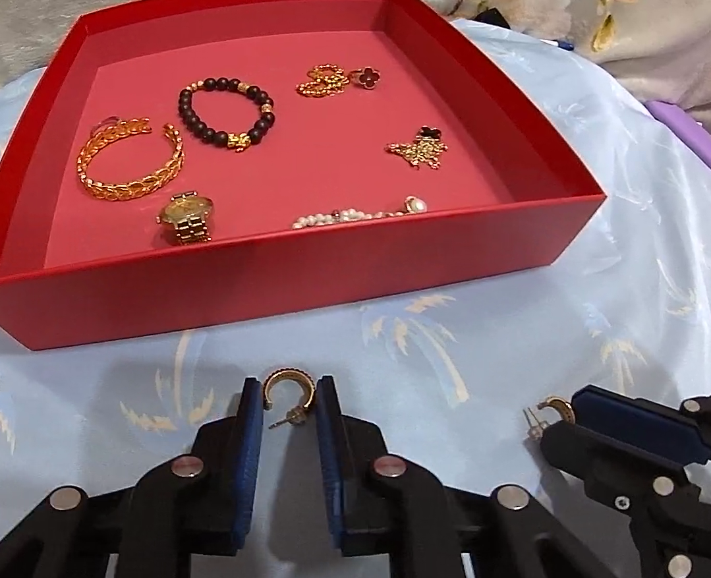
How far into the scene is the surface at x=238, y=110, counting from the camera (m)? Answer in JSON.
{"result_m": 0.209}
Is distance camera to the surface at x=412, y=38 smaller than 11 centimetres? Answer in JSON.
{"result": false}
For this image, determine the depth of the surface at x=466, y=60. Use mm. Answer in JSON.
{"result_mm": 208}
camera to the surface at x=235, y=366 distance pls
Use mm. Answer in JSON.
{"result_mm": 131}
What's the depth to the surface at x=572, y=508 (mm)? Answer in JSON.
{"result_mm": 113}
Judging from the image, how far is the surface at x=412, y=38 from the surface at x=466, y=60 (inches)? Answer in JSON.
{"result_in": 2.7}
